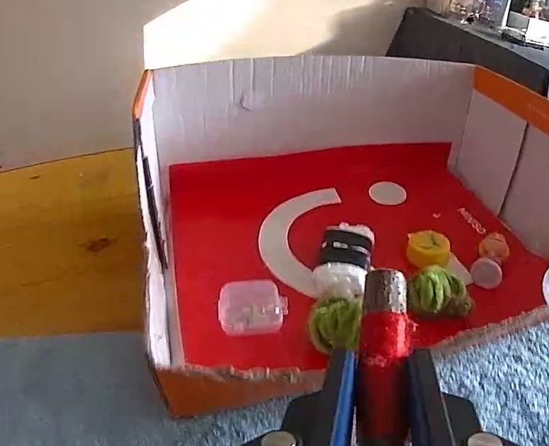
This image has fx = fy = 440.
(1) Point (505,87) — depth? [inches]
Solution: 12.0 inches
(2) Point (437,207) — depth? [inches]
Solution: 13.4 inches
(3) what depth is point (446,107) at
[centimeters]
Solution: 35.9 centimeters
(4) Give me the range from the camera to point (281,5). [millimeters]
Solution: 1188 millimeters
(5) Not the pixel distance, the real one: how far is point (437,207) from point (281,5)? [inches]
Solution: 42.1 inches
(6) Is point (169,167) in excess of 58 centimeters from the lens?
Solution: Nope
